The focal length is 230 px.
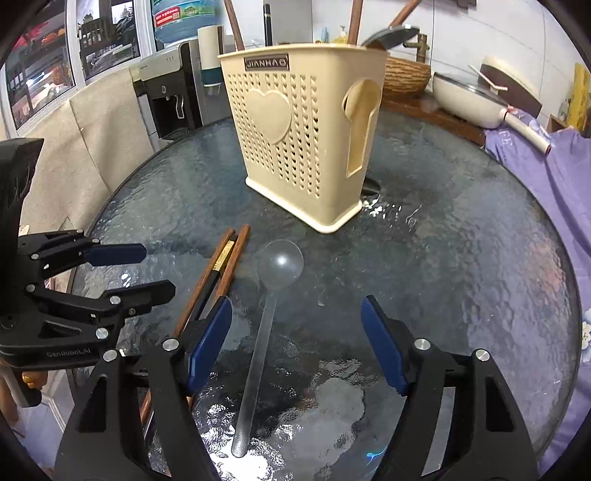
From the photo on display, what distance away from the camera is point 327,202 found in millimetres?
184

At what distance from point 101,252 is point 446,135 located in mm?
617

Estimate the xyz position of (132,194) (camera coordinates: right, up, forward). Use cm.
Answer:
(-25.4, 6.9, 28.3)

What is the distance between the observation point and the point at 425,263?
0.588 feet

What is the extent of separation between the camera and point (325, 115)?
0.413 ft

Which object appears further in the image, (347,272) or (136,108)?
(136,108)

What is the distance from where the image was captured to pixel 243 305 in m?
0.164

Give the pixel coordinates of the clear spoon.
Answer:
(275,273)

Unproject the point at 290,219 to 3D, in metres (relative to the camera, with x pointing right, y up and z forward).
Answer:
(-0.004, 0.019, 0.223)

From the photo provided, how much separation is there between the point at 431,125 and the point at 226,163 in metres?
0.487

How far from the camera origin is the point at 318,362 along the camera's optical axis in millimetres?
133

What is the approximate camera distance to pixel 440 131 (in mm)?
410

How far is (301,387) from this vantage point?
0.401ft

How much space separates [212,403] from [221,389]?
1.3 cm

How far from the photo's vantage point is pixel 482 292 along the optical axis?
151mm

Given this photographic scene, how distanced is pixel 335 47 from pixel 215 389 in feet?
0.713

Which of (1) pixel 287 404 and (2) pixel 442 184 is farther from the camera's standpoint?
(2) pixel 442 184
